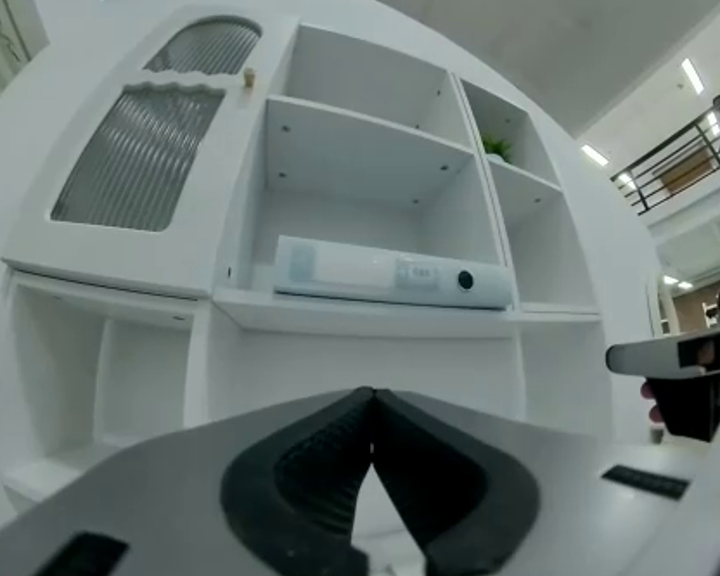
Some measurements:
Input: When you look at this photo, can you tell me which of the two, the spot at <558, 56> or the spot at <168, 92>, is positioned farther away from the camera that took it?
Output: The spot at <558, 56> is the more distant one.
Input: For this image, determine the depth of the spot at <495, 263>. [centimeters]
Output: It's about 38.0 centimetres away.
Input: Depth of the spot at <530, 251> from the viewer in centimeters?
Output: It's roughly 60.4 centimetres from the lens.
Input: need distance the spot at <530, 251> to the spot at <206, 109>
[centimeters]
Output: The distance is about 74.8 centimetres.
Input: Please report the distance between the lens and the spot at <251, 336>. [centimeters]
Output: The camera is 46.6 centimetres from the spot at <251, 336>.
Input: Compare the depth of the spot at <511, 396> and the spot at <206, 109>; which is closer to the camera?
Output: Pretty sure it's the spot at <206, 109>.
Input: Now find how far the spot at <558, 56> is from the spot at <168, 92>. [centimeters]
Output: Roughly 455.4 centimetres.
